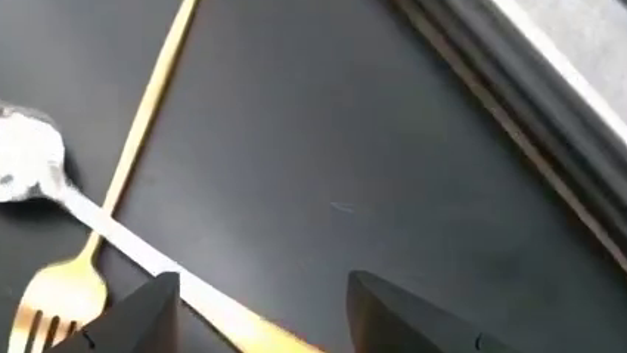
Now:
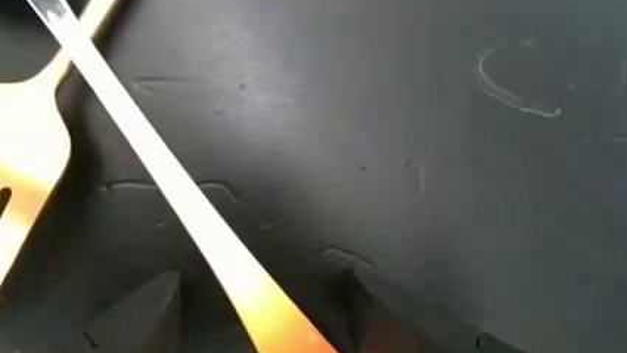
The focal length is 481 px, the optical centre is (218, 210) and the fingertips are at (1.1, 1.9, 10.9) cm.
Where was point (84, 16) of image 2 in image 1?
[104, 205]
